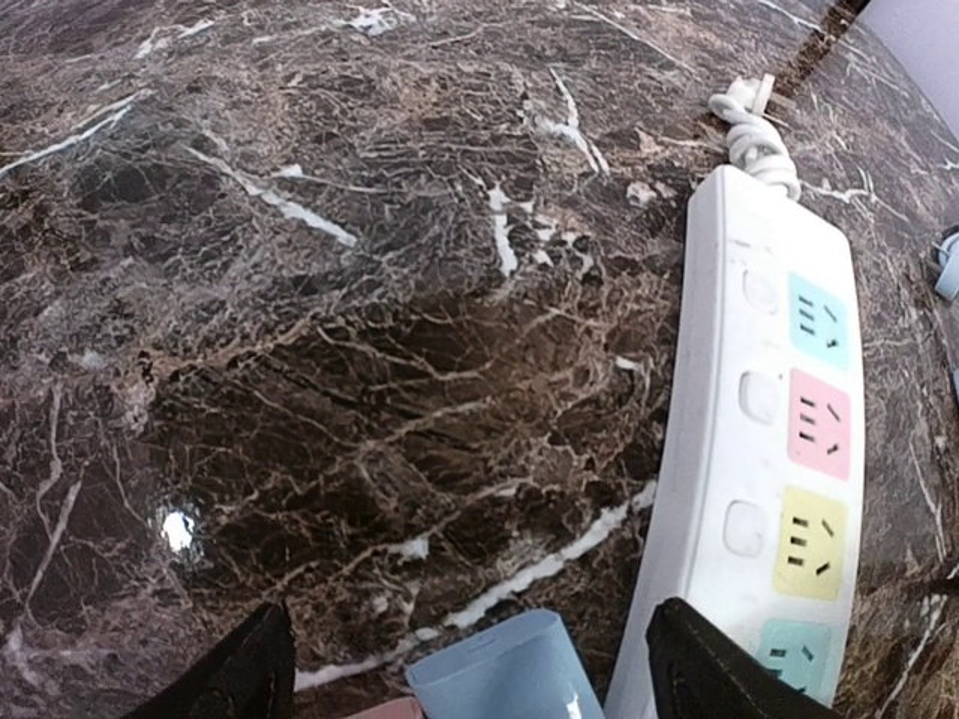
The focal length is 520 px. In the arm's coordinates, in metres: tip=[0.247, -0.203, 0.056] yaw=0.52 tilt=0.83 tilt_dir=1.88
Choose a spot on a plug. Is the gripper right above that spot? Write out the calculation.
Plug: pixel (502, 676)
Spot straight below the gripper: (441, 612)
Offset right in the picture ≈ 0.010 m
Offset up in the picture ≈ -0.014 m
Picture right, in the arm's axes = (cos(yaw), sin(yaw)) = (cos(0.52), sin(0.52)) = (0.868, 0.497)
Picture up, in the arm's axes = (-sin(yaw), cos(yaw)) = (-0.497, 0.868)
Move = offset right × picture right + offset up × picture up = 0.010 × (0.868, 0.497) + (-0.014) × (-0.497, 0.868) = (0.016, -0.007) m
New position = tip + move = (0.247, -0.203) + (0.016, -0.007) = (0.263, -0.210) m
Distance to move = √(0.016² + (-0.007)²) = 0.017 m
Lined up (within 0.02 m)? 0.017 < 0.02, so yes
